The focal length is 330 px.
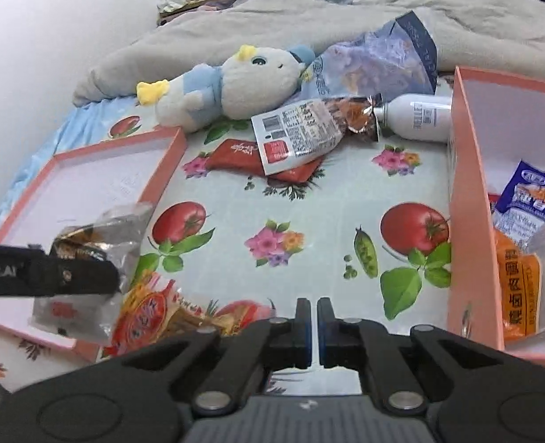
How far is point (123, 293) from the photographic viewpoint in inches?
7.02

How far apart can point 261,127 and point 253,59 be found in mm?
112

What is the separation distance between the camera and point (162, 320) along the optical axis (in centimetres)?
28.5

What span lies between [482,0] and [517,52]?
25.1 centimetres

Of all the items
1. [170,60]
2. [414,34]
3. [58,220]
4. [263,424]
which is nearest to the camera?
[263,424]

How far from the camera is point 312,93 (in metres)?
0.442

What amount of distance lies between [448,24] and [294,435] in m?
0.791

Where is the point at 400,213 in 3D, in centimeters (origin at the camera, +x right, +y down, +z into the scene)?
(12.9, -0.9, 31.6)

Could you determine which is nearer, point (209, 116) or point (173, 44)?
point (209, 116)

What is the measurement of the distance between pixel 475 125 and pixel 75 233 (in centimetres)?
39.9

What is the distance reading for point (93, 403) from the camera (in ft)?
0.165

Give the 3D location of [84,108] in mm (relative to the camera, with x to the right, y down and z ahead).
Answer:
(-520, -302, 754)

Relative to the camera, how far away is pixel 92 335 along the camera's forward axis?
6.14 inches

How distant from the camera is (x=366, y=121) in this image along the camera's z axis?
39.1cm

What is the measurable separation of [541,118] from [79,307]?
458 mm

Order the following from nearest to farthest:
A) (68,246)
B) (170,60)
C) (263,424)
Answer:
(263,424)
(68,246)
(170,60)

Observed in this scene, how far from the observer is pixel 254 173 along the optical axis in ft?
1.325

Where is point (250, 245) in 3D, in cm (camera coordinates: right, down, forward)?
(-2.2, 2.4, 32.9)

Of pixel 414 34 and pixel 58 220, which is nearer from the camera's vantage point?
pixel 414 34

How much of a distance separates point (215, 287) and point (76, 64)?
54.17 inches

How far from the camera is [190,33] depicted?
2.183 ft

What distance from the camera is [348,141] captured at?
40.9 centimetres

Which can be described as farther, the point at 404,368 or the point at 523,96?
the point at 523,96
